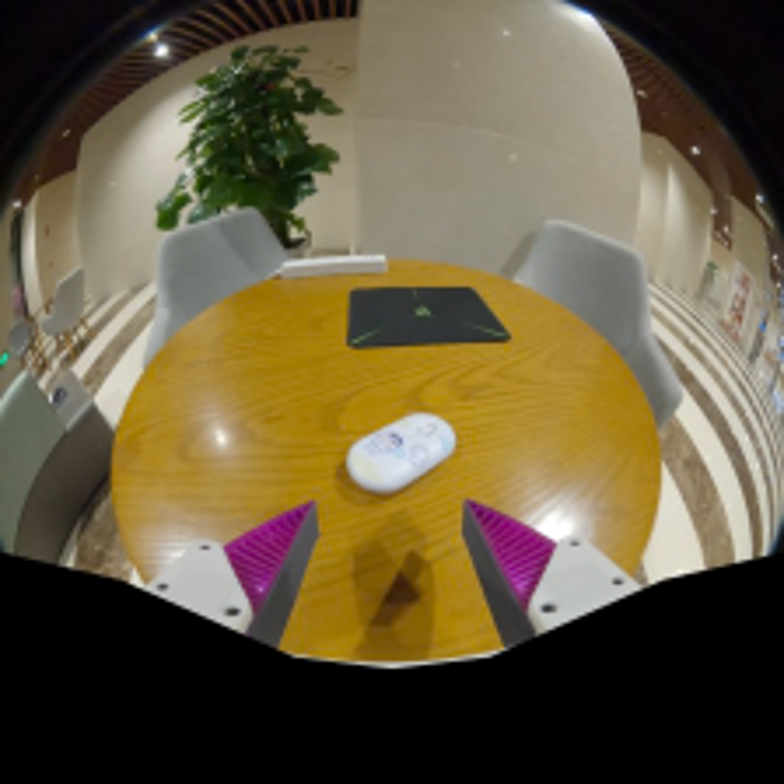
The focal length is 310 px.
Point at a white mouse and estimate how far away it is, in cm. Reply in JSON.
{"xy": [390, 460], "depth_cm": 25.7}
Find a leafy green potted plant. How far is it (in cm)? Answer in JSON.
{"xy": [267, 155], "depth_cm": 106.8}
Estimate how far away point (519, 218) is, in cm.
102.3
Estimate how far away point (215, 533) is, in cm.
21.5
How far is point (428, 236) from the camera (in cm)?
106.8
